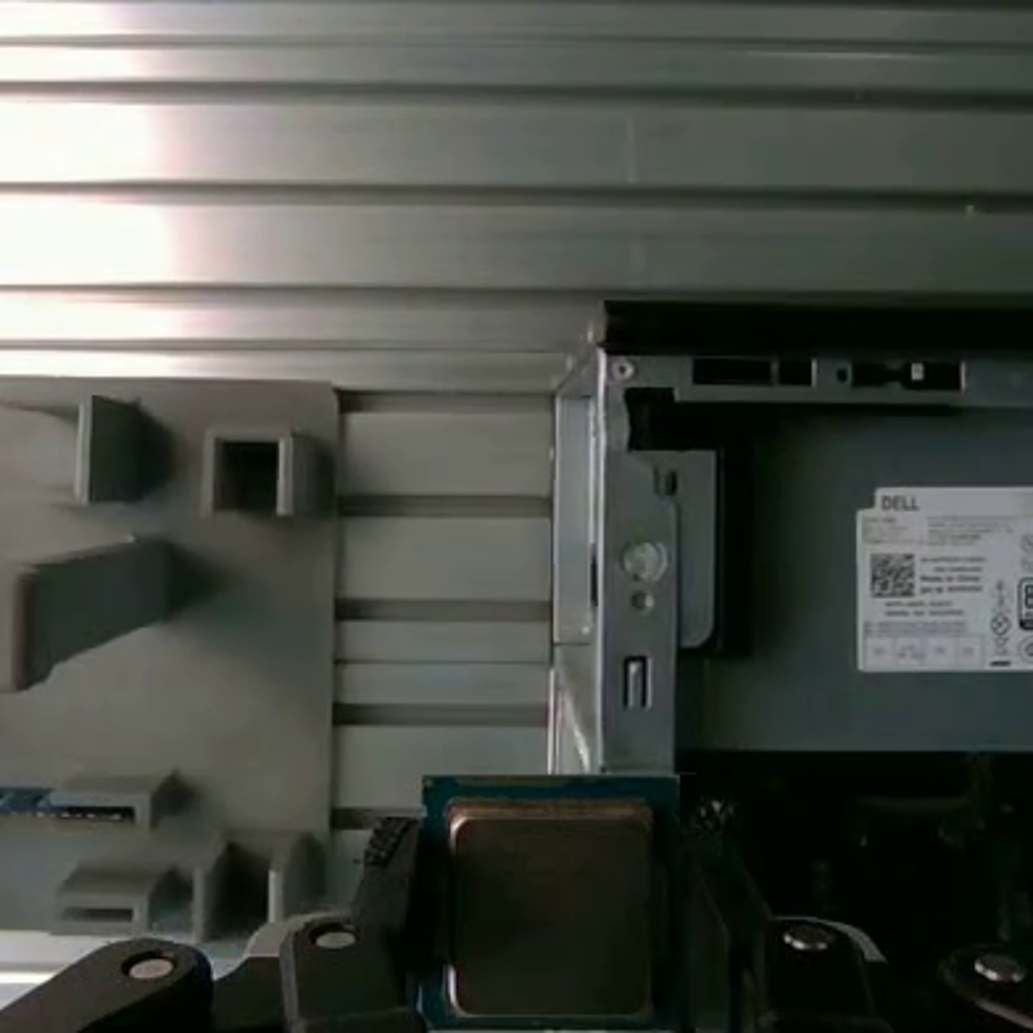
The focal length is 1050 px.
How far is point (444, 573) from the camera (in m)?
0.400
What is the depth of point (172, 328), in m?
0.403
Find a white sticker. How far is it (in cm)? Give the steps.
Position in the image: (978, 575)
Edge pixels: (1022, 488), (1022, 670)
Span in pixels = 670 − 488 = 182 px
Actual span ≈ 4.2 cm
Depth = focal length × actual span / span in pixels = 1050 × 4.2 / 182 = 24.2 cm
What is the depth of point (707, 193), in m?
0.402
